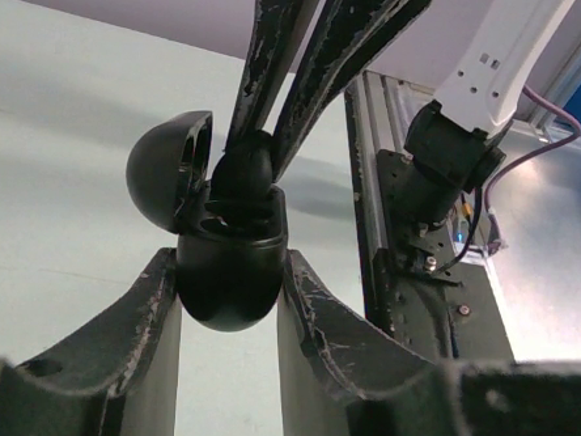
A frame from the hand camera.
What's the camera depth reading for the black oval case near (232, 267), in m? 0.115 m
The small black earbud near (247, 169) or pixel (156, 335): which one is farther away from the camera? the small black earbud near (247, 169)
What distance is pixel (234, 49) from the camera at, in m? 0.842 m
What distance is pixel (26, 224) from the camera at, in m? 0.472 m
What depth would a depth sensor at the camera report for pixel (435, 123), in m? 0.539 m
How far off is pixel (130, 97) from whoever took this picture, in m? 0.646 m
